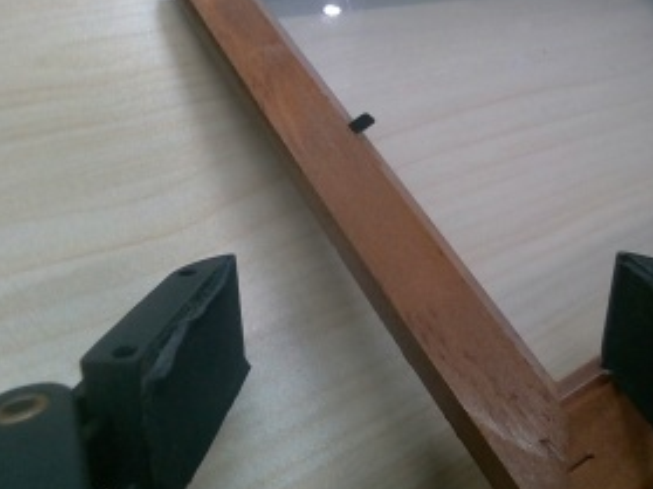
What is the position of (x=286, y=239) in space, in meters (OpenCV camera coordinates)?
(-0.011, -0.001, 0.145)

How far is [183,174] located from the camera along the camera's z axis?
0.148 meters

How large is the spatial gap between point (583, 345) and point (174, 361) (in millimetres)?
129

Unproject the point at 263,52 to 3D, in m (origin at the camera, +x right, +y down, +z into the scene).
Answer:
(-0.016, -0.050, 0.134)

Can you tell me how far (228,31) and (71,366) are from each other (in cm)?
9.2

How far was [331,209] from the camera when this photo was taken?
9.8cm

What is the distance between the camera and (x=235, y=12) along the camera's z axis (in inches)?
5.73

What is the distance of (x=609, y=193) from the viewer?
0.604 ft

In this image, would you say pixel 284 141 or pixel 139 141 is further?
pixel 139 141

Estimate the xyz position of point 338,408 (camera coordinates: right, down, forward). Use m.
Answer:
(0.003, 0.041, 0.126)

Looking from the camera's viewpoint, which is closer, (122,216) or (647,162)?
(122,216)

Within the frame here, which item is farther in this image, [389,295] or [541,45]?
[541,45]

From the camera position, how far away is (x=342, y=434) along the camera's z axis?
0.124 meters

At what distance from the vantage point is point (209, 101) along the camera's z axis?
0.162 meters

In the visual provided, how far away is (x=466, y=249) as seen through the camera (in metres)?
0.158

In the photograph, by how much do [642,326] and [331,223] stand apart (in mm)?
58

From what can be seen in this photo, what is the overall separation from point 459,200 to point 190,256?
0.087 m

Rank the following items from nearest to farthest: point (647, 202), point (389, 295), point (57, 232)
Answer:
1. point (389, 295)
2. point (57, 232)
3. point (647, 202)

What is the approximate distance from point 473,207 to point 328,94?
68mm

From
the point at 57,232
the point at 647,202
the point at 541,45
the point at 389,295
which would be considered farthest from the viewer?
the point at 541,45

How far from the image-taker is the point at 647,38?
0.242 metres

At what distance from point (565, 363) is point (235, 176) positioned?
0.113 meters

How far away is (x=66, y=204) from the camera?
0.448 feet
